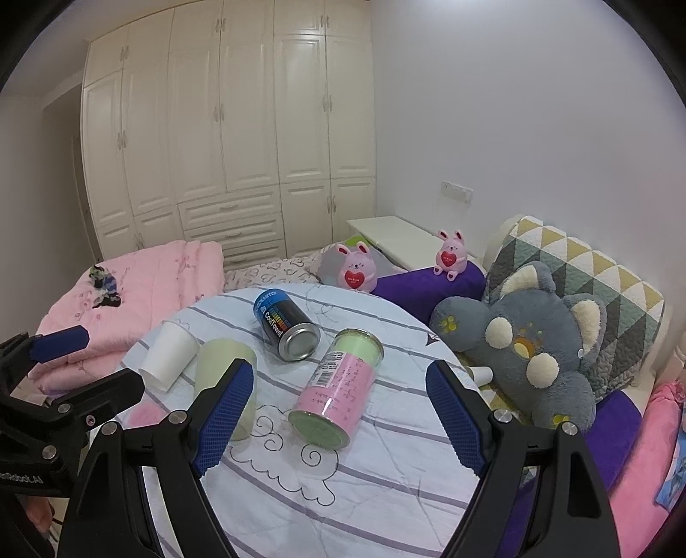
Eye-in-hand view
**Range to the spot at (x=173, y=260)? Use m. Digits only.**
1.149

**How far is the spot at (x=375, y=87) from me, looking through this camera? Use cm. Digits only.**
161.2

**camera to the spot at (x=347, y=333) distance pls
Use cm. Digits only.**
32.1

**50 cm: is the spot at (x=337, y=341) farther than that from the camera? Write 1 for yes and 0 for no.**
0

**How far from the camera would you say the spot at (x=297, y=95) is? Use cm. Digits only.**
150.8

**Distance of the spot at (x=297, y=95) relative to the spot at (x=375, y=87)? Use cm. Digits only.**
63.2

